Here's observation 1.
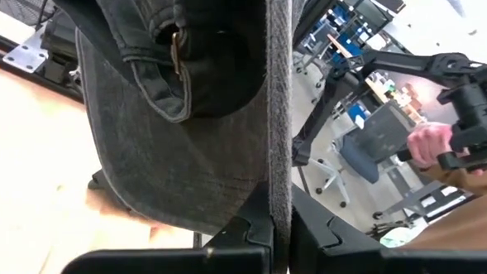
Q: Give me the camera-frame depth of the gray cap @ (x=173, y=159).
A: Roughly 0.17 metres.
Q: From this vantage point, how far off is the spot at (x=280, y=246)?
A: Roughly 0.08 metres.
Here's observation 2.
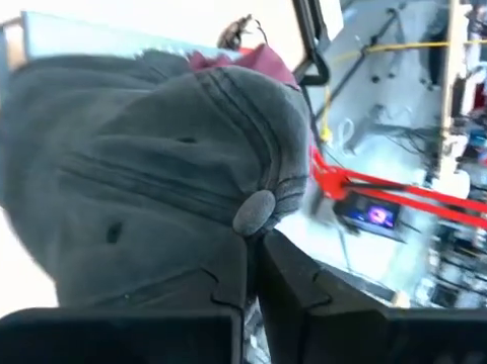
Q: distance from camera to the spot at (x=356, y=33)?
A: Roughly 2.92 metres.
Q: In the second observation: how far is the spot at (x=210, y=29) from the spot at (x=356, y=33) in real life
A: Roughly 2.74 metres.
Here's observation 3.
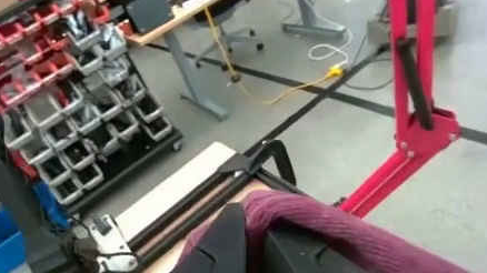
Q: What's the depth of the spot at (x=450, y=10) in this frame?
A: Roughly 2.50 metres.
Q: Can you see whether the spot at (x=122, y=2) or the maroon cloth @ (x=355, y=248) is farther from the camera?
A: The spot at (x=122, y=2).
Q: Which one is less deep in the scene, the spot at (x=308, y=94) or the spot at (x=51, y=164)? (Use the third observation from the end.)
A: The spot at (x=51, y=164).
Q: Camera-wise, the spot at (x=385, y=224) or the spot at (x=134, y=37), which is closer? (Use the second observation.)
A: The spot at (x=134, y=37).
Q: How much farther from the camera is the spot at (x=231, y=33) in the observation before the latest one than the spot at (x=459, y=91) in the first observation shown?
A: 0.30 metres.
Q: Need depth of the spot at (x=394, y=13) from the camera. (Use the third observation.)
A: Roughly 0.28 metres.
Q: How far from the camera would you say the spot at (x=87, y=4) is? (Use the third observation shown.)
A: Roughly 2.06 metres.
